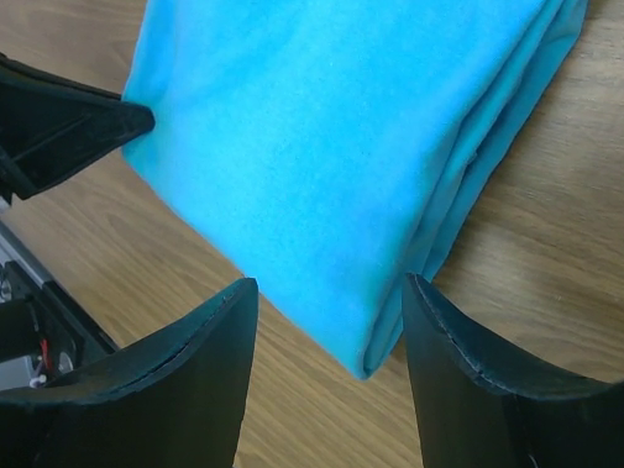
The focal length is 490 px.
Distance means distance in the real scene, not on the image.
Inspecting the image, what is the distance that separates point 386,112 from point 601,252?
89 mm

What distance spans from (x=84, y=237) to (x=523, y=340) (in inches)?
15.78

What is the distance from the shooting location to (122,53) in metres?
0.36

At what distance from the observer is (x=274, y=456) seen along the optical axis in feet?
0.99

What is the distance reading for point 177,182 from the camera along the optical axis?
27.9 centimetres

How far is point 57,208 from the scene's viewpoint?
495mm

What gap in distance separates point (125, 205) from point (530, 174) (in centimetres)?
31.8

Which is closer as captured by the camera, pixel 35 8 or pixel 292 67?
pixel 292 67

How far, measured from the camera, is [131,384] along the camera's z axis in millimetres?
72

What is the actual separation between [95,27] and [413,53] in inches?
12.40

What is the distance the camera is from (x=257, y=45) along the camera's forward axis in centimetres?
22.8

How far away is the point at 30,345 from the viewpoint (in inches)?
20.56

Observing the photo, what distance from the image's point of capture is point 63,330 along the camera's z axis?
49.7 centimetres

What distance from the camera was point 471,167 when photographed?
17.4cm

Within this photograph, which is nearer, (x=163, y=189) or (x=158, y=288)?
(x=163, y=189)

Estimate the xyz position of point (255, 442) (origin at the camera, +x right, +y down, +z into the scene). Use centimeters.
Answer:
(-3.6, 13.3, 31.5)

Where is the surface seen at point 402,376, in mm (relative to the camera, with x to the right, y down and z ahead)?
(42, 66, 225)

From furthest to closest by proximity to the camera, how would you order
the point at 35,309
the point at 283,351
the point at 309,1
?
the point at 35,309, the point at 283,351, the point at 309,1

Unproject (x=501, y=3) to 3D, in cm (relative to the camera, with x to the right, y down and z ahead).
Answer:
(5.9, -7.3, 14.7)

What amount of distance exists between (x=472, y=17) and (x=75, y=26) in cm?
37.4

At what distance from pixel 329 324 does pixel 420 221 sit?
0.195ft

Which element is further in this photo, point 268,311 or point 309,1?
point 268,311

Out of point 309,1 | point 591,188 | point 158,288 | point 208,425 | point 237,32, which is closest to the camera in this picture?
point 208,425
